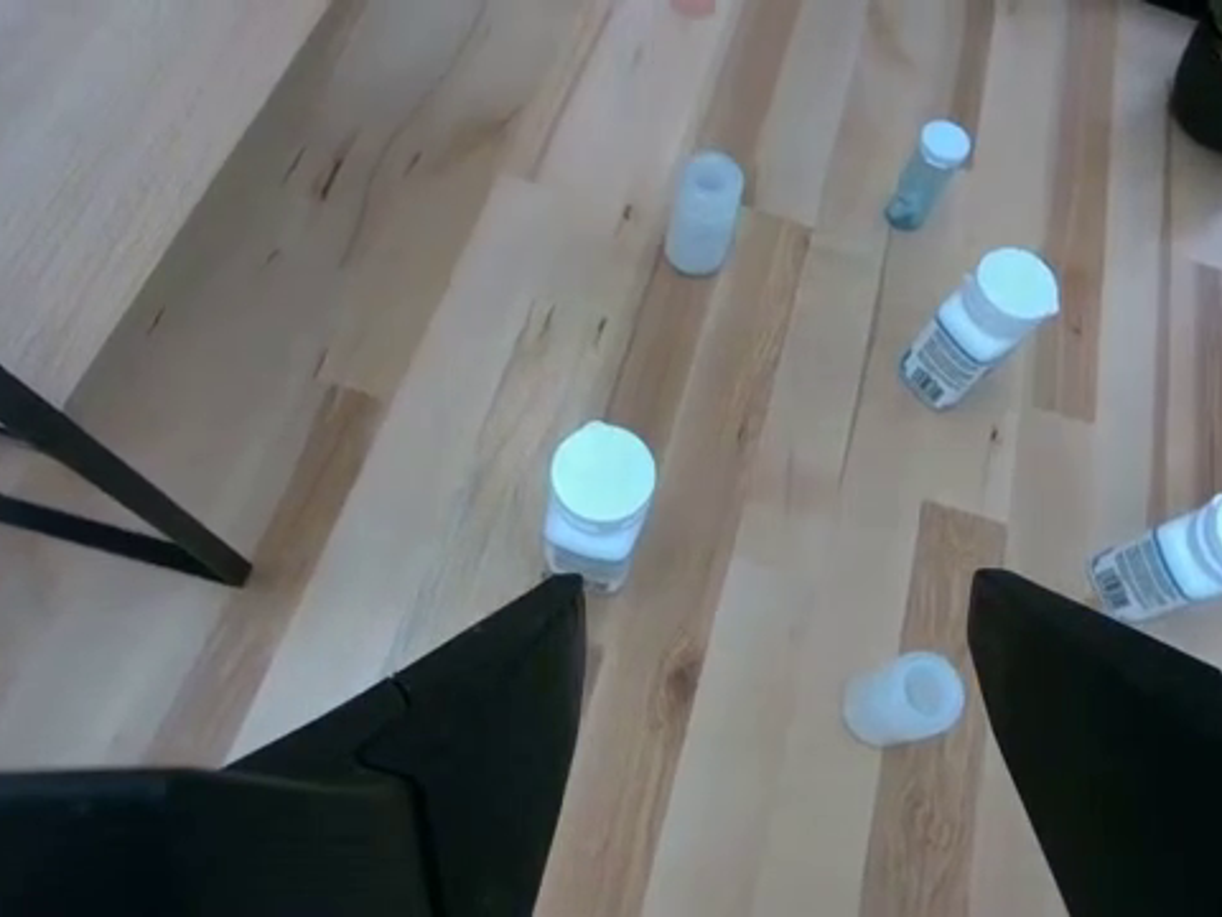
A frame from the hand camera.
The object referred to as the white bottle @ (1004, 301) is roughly 3.5 inches long.
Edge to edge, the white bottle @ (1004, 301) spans 1.4 inches.
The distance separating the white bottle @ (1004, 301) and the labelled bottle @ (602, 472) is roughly 7.8 inches.
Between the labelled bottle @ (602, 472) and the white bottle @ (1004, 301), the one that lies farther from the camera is the white bottle.
